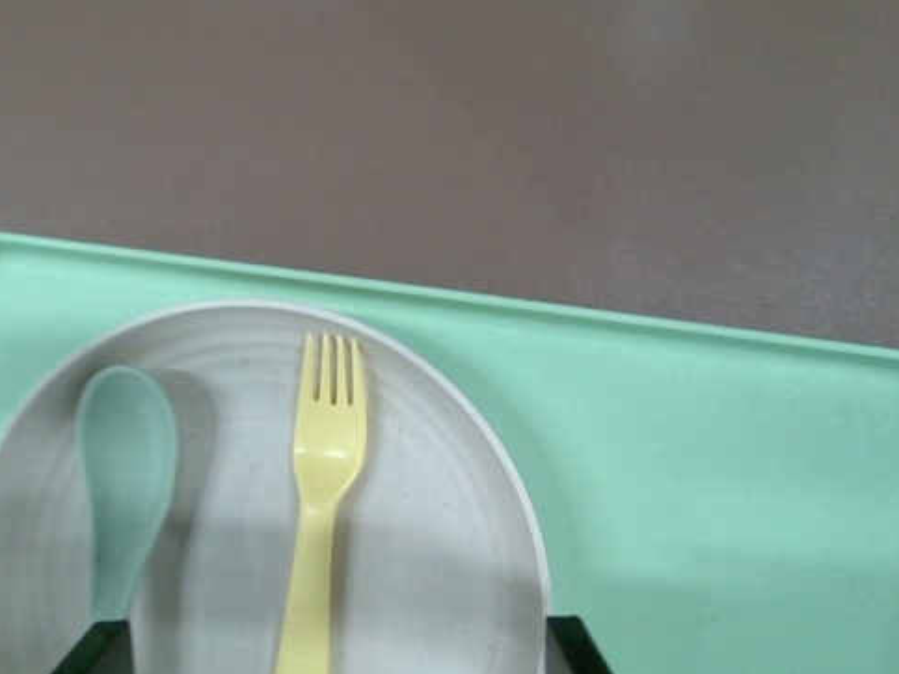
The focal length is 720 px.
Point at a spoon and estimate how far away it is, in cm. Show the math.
Pixel: (127, 462)
Edges: (122, 365), (139, 586)
Span in the image = sqrt((139 - 122)**2 + (586 - 365)**2) = 222 px
Physical span ~ 7.9 cm
Depth = focal length * physical span / span in the image = 720 * 7.9 / 222 = 25.6 cm
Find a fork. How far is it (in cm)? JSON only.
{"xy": [319, 557], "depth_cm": 24.5}
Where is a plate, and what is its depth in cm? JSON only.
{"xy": [438, 518], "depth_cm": 24.9}
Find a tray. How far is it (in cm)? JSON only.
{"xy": [756, 481], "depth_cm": 24.0}
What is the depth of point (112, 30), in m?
0.265
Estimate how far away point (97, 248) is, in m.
0.254
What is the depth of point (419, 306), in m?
0.252
